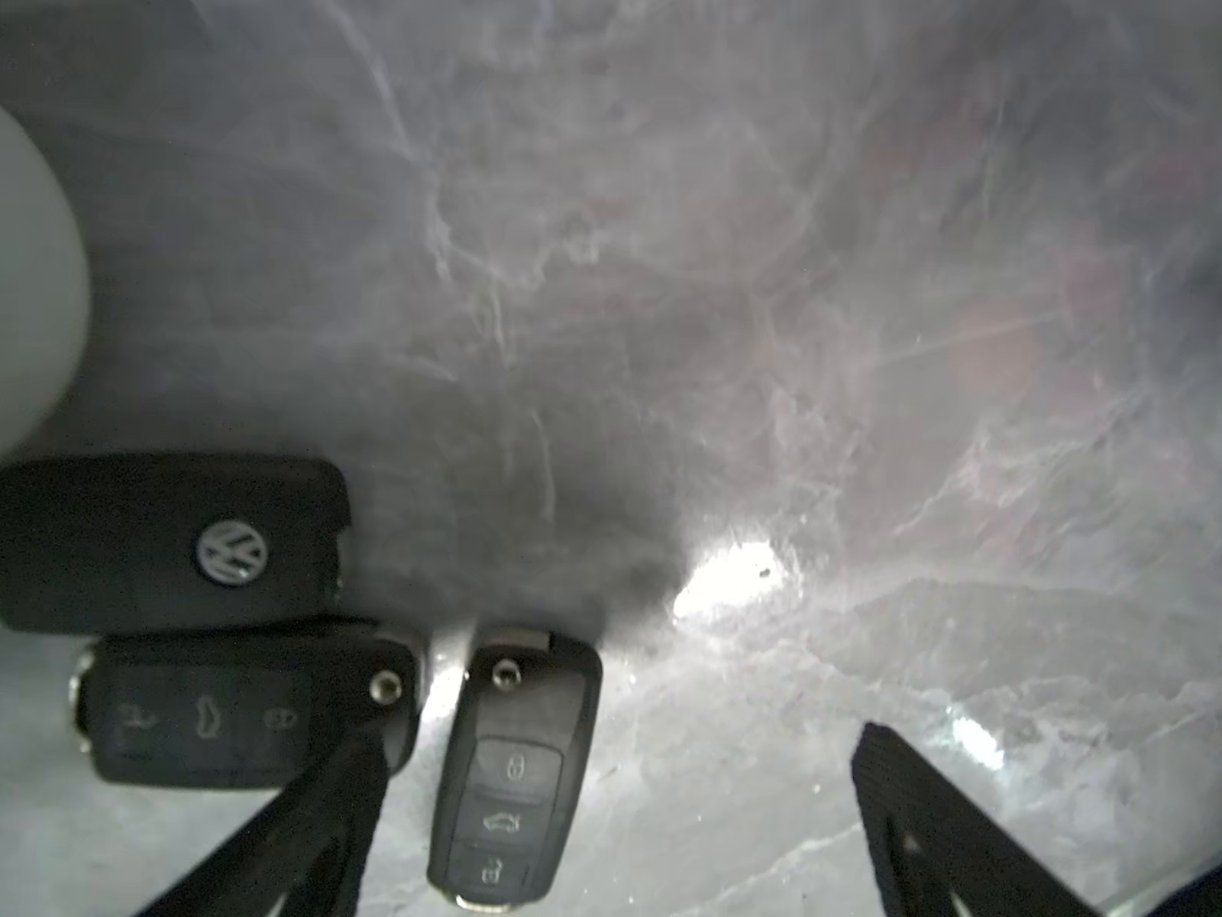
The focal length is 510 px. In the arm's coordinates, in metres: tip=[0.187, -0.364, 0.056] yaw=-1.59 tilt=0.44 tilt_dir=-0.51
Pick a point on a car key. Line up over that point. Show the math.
Car key: pixel (535, 676)
Where the gripper would land: (604, 671)
Gap right in the image: about -0.016 m
Gap up in the image: about 0.002 m
Image right, in the arm's axes = (cos(yaw), sin(yaw)) = (cos(-1.59), sin(-1.59)) = (-0.019, -1.000)
Image up, in the arm's axes = (-sin(yaw), cos(yaw)) = (1.000, -0.019)
Move = gap right * image right + gap up * image up = -0.016 * (-0.019, -1.000) + 0.002 * (1.000, -0.019) = (0.002, 0.016) m
Goal = tip + move = (0.187, -0.364) + (0.002, 0.016) = (0.189, -0.348) m
Distance to move = sqrt(0.002^2 + 0.016^2) = 0.016 m
Lined up to begin with (within 0.02 m)? 0.016 < 0.02, so yes
